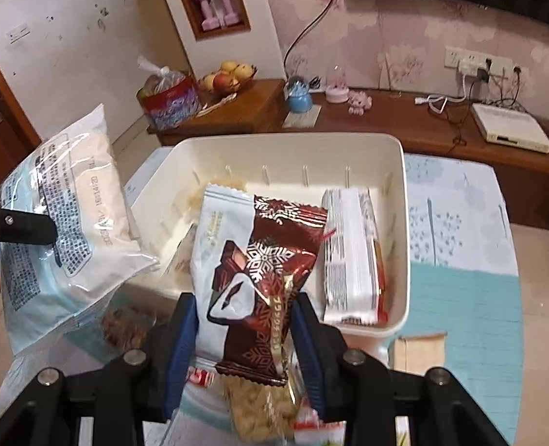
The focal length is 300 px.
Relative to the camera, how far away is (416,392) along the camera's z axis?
65 millimetres

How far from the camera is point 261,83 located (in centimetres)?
117.4

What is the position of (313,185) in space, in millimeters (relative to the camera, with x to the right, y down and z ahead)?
(55, -53, 418)

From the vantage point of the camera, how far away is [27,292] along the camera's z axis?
142mm

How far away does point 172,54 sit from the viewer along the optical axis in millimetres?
2390

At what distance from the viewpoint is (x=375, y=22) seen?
96.5 cm

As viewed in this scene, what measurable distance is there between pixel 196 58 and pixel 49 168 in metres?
1.317

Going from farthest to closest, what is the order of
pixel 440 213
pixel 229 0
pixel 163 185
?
pixel 229 0
pixel 163 185
pixel 440 213

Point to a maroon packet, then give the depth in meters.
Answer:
(266,277), 0.111 meters

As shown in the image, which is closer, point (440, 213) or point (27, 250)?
point (27, 250)

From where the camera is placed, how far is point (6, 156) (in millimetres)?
1307

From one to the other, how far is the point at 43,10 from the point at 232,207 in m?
2.256

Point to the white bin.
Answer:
(400, 228)

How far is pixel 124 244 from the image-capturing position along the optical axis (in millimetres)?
157

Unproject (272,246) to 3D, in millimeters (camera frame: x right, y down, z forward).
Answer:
(-1, 9, 114)

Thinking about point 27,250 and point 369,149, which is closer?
point 27,250

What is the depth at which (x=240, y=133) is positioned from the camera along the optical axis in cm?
100.1

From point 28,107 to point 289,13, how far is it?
1.633m

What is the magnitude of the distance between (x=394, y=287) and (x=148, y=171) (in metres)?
0.491
